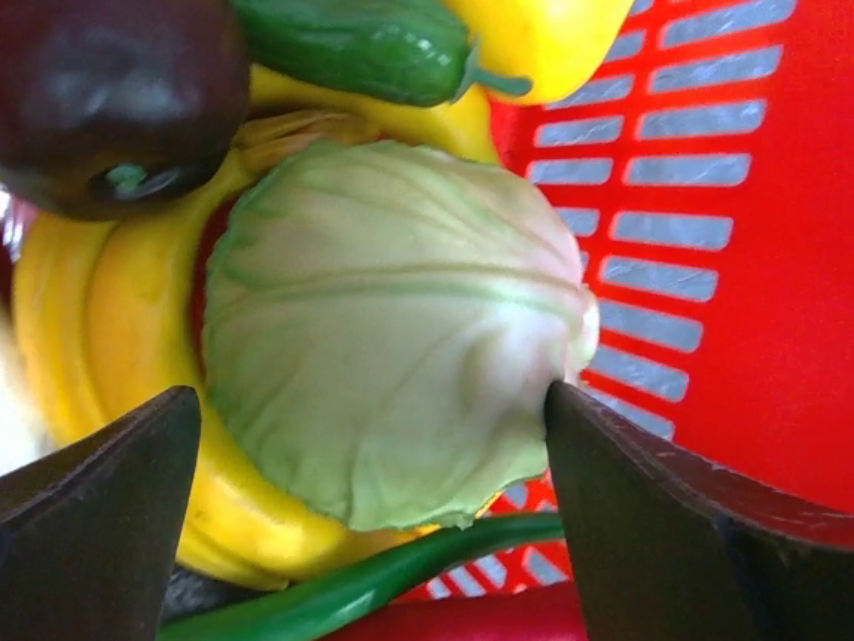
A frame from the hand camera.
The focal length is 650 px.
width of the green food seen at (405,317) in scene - 8.5 centimetres.
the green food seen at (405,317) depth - 13.7 centimetres.
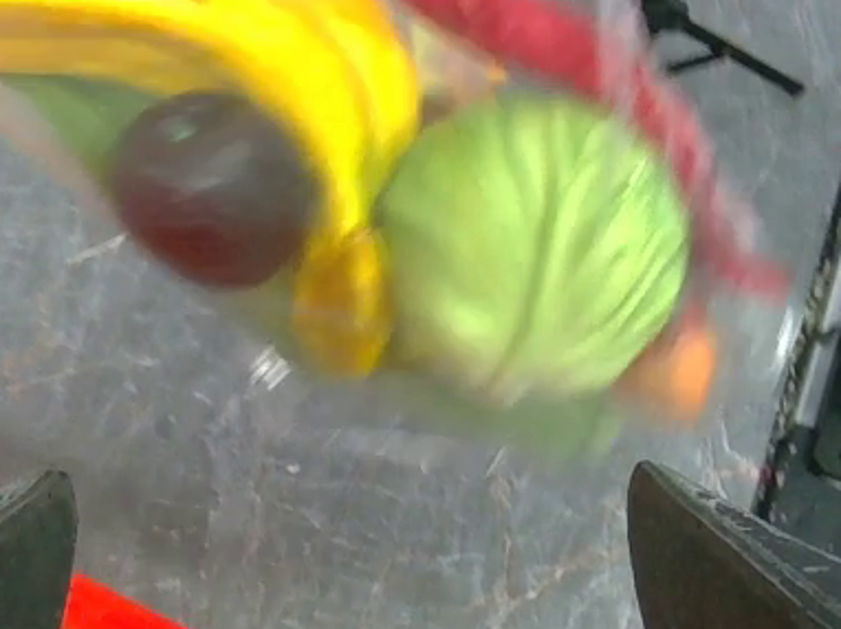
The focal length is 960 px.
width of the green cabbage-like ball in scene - 9.6 centimetres.
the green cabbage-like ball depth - 28.3 centimetres.
